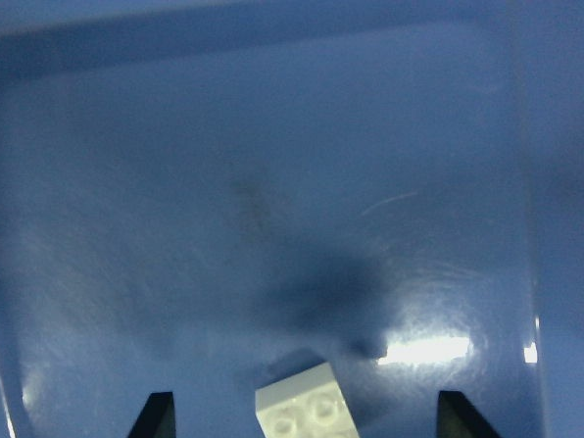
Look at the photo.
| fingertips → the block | 9 mm |
